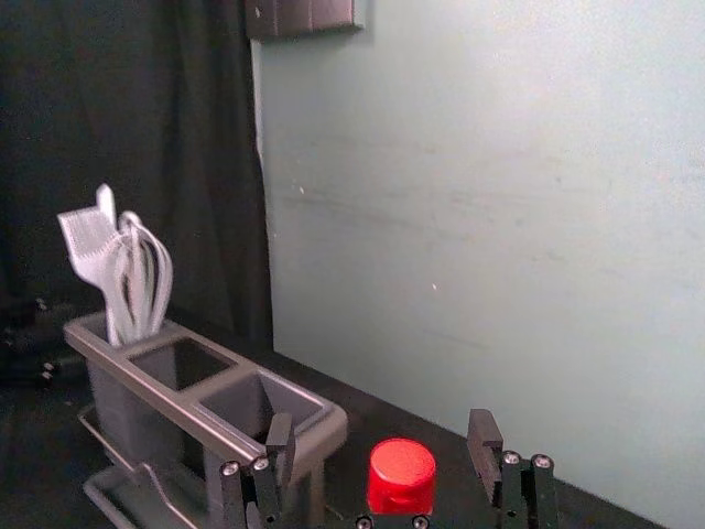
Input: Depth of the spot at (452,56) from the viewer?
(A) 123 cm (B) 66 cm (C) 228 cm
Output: (B) 66 cm
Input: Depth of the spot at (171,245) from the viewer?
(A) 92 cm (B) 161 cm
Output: (A) 92 cm
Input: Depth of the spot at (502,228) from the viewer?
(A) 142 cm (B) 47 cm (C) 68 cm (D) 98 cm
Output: (C) 68 cm
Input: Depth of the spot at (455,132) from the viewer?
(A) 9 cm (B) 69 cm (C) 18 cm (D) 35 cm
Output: (B) 69 cm
